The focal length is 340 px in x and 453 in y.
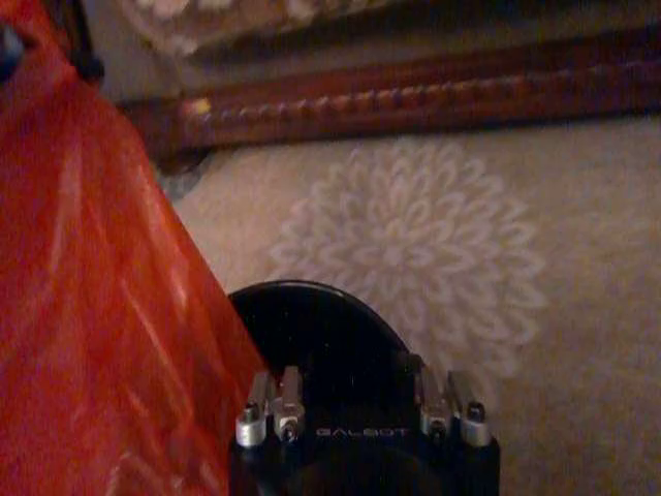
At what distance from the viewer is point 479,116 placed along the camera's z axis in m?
0.543

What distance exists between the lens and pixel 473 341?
1.529ft

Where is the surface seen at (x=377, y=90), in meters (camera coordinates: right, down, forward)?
(0.074, -0.204, 0.554)

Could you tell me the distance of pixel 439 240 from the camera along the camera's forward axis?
554 millimetres

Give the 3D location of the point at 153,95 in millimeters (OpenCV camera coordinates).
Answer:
(-350, -233, 651)

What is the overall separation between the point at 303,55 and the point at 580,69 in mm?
410

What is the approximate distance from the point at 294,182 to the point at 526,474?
534mm

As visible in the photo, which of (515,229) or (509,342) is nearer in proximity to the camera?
(509,342)

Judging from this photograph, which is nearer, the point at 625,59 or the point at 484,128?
the point at 625,59

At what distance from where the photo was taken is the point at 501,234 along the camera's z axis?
0.530 metres

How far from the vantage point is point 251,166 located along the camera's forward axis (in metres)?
0.762

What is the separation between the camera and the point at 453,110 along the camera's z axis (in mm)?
543

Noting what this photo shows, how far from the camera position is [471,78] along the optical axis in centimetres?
51.2

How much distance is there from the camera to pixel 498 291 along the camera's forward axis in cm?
48.9

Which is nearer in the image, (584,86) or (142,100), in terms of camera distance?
(584,86)

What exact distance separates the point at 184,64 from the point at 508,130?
1.965 feet

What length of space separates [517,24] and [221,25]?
0.407 m
